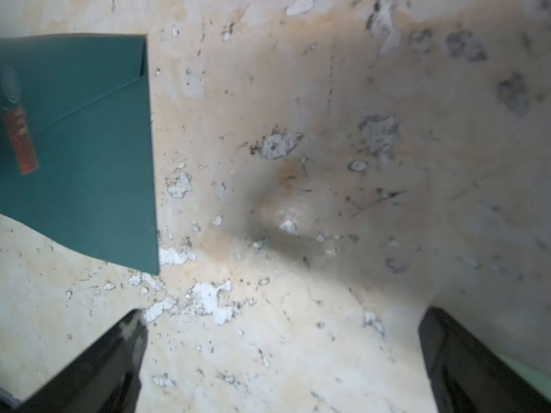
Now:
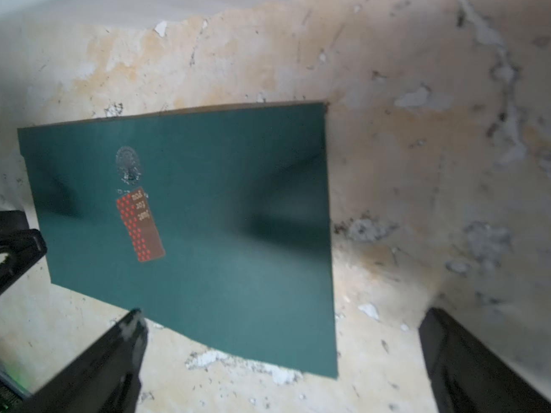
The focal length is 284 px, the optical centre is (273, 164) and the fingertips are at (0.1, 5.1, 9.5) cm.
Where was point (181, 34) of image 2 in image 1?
out of view
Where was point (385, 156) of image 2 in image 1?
[284, 67]
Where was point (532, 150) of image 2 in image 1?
[405, 34]
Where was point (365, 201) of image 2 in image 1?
[273, 116]
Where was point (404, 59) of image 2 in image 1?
out of view
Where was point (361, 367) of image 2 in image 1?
[288, 287]
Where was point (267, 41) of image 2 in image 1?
out of view
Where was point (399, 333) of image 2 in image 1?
[317, 246]
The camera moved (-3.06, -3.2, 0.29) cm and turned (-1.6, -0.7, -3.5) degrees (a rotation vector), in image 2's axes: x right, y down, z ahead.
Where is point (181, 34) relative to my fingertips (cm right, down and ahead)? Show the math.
In image 1: out of view, so can't triangulate
Depth by eye ≈ 12.2 cm
Right of the camera ≈ -4.0 cm
Down from the camera ≈ -5.2 cm
Offset = (right, down, depth) - fingertips = (-4.0, -5.2, 12.2) - (0.1, 5.1, 9.5) = (-4.1, -10.3, 2.7) cm
Between the fingers? no
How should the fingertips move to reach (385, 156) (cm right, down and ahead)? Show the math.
In image 1: (284, 67)
Lens distortion: small
With the camera's turn undone = (284, 67) rotated by (1.6, 0.7, 3.5) degrees = (294, 59)
Disparity in y = 59 - 156 = -97 px
Pixels from centre = 59 - 164 = -105 px
Depth = (focal length · move down - pixels from centre · move ahead) / disparity = (284 · (-3.2) - (-105) · 0.29) / (-97) = (-908.8 - (-30.45)) / (-97) = -878.35 / (-97) = 9.1 cm
Right of the camera = (x - centre x) · depth / focal length = (385 - 273) · 9.1 / 284 = 3.6 cm
Down from the camera = (y - centre y) · depth / focal length = (156 - 164) · 9.1 / 284 = -0.3 cm
Offset = (right, down, depth) - fingertips = (3.6, -0.3, 9.1) - (0.1, 5.1, 9.5) = (3.5, -5.4, -0.4) cm
Between the fingers? no
